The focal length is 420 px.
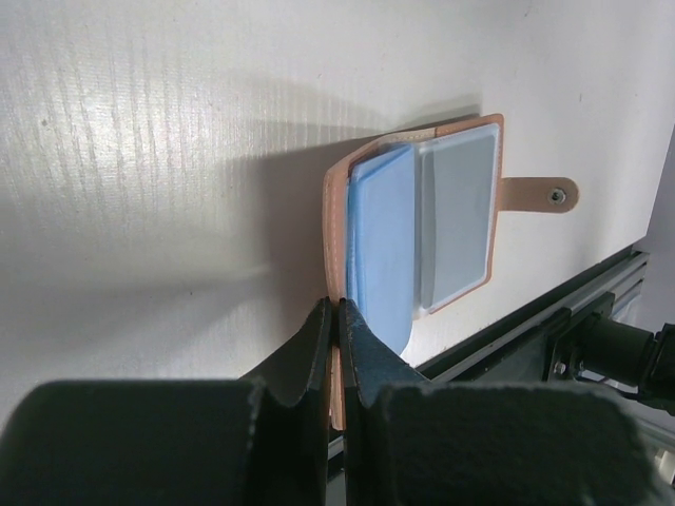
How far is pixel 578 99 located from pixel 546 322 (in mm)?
197

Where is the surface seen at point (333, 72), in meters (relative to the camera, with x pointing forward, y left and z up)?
(0.154, 0.003, 0.070)

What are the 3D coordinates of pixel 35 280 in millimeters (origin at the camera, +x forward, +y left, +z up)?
(105, 79, -5)

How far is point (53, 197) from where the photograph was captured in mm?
103

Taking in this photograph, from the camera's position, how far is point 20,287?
0.339 ft

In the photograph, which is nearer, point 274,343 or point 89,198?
point 89,198

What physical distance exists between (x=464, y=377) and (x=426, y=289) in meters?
0.126

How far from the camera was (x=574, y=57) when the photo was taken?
0.968ft

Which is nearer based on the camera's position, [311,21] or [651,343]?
[311,21]

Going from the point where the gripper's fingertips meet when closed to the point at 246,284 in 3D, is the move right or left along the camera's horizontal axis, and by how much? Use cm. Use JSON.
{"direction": "left", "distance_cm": 3.3}

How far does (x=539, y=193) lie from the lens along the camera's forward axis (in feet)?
0.772

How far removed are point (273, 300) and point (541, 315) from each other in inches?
12.40

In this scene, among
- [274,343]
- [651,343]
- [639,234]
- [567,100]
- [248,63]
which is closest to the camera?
[248,63]

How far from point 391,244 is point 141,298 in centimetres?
9.1

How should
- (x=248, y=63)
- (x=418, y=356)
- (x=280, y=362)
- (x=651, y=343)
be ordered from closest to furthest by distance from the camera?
(x=280, y=362)
(x=248, y=63)
(x=418, y=356)
(x=651, y=343)

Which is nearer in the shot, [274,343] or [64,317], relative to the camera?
[64,317]

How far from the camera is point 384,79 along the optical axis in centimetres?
17.3

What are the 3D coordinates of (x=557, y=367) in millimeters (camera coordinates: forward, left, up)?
(419, -221, -110)

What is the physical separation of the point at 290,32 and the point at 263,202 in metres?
0.058

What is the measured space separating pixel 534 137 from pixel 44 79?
0.911 ft

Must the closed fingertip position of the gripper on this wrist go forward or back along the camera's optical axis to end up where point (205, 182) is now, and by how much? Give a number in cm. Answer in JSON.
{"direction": "back", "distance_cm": 1.9}

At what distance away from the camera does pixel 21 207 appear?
0.326 ft

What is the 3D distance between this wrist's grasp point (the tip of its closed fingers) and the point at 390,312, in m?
0.036

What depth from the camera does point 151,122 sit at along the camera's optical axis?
115 mm

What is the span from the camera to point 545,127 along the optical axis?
291 millimetres

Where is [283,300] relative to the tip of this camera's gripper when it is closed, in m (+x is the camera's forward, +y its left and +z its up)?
(0.015, 0.021, 0.001)

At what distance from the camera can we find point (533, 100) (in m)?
0.268
